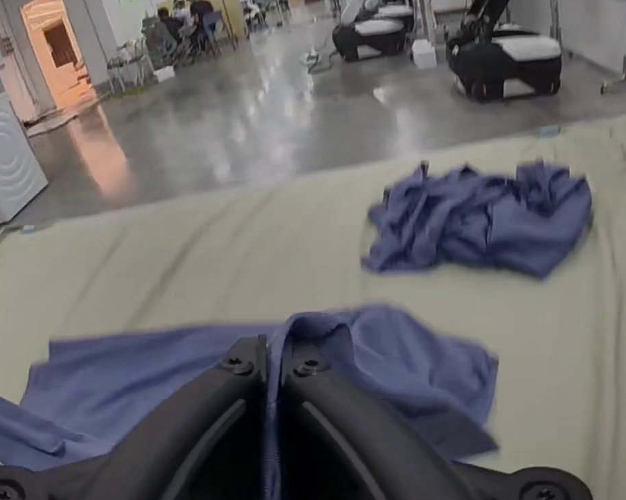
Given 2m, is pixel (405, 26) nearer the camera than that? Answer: No
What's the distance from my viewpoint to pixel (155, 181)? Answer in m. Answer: 2.28m
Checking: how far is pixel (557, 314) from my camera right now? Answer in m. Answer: 0.41m
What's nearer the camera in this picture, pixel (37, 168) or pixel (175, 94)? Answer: Pixel (37, 168)
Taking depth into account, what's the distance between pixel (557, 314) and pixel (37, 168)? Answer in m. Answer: 3.26m
